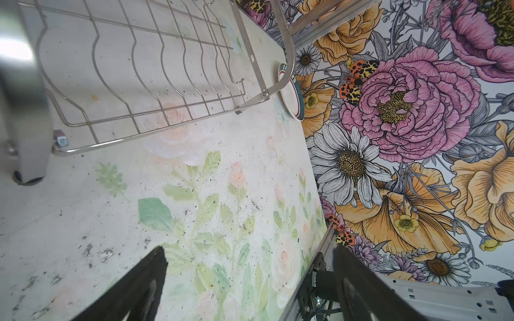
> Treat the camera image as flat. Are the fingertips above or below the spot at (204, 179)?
below
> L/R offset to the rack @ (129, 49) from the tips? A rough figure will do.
left 6 in
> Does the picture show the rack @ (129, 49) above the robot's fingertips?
yes
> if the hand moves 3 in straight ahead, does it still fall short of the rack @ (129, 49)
yes
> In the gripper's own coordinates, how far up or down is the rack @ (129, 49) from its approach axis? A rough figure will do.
up 4 in
